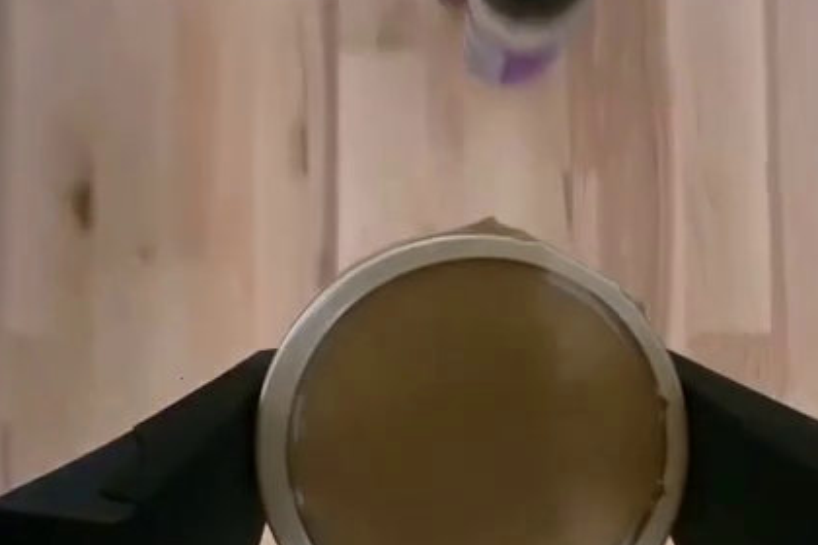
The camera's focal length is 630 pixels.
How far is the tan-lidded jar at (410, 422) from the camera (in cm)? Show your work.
True size ~ 5.7 cm
Endpoints: (258, 422), (686, 422)
Size in the image = 686 - 258 = 428 px
Distance = focal length * true size / size in the image = 630 * 5.7 / 428 = 8.4 cm
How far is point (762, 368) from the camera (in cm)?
32.1
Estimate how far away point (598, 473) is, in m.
0.084
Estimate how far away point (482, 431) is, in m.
0.085
